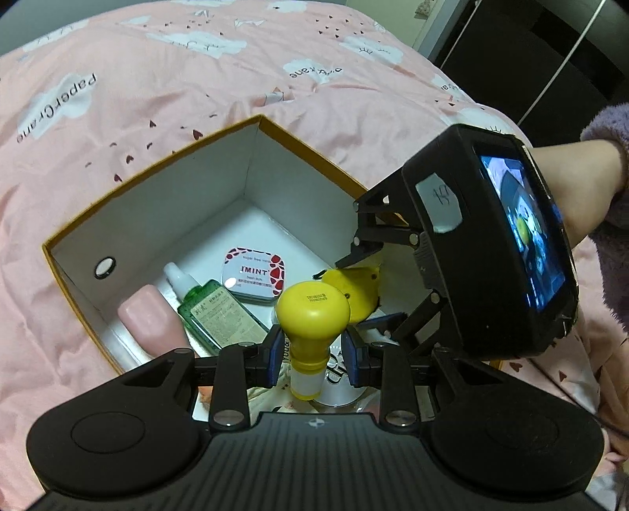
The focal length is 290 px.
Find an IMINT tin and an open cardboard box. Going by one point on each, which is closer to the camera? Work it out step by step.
IMINT tin: pixel (253, 276), depth ≈ 26.6 cm
Open cardboard box: pixel (153, 184), depth ≈ 18.7 cm
Depths: 18.7 < 26.6
Closer: open cardboard box
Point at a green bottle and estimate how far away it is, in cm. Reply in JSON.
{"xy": [218, 315], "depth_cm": 22.4}
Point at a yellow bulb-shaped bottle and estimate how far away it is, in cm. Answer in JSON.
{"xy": [312, 310], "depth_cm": 13.4}
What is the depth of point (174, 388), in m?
0.069
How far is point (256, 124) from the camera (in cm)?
24.4
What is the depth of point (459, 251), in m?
0.130
